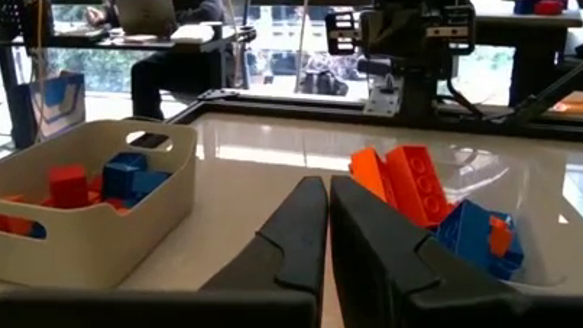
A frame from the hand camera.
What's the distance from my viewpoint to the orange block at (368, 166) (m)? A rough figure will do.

0.35 metres from the camera.

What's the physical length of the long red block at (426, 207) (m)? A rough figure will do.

Approximately 0.06 metres.

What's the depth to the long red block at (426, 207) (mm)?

It's 341 millimetres away.

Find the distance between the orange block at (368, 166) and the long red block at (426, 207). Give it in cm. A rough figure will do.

Just about 5 centimetres.

